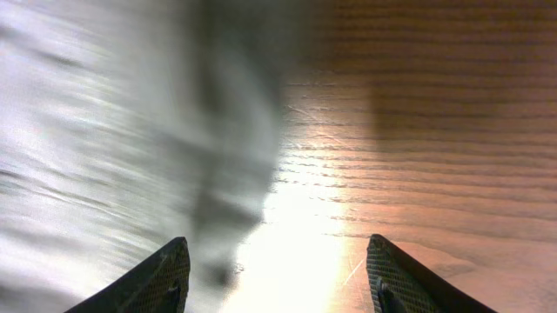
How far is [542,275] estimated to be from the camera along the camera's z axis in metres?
0.139

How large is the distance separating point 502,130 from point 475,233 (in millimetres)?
51

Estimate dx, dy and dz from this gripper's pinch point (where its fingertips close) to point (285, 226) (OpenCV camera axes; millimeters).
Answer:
(5, 1, 46)

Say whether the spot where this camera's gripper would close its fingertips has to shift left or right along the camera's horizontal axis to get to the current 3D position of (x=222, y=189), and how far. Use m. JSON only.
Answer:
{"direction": "left", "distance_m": 0.025}

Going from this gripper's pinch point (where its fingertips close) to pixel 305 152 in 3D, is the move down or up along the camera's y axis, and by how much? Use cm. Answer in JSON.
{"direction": "up", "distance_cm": 3.6}

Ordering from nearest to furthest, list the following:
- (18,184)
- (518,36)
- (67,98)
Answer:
(518,36) < (67,98) < (18,184)

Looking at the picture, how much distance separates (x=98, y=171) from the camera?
0.138 m

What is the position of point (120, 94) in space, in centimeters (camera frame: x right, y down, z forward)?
(-6.7, -2.6, 12.1)

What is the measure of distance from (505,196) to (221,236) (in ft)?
0.440

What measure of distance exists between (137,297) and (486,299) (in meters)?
0.172

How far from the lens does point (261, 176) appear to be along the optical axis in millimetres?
131

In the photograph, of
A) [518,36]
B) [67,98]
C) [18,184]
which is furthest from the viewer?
[18,184]

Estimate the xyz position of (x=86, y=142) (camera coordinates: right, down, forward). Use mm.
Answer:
(-89, -6, 132)

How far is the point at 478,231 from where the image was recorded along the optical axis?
13.2 cm

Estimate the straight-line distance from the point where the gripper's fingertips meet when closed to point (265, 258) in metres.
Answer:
0.059

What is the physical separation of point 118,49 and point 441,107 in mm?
132

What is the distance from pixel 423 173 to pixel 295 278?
0.282 ft

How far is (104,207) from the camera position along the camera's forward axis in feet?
0.479

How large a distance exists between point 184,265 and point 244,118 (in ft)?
0.201

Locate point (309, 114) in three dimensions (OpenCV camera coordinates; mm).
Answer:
(14, -17, 118)

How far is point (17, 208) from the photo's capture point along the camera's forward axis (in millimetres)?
152

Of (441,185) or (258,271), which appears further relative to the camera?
(258,271)

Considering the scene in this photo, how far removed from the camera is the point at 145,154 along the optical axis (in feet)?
0.432

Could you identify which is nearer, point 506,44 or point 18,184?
point 506,44

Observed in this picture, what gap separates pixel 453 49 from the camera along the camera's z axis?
0.103 metres

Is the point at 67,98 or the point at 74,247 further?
the point at 74,247

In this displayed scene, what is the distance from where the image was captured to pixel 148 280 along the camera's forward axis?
6.6 cm
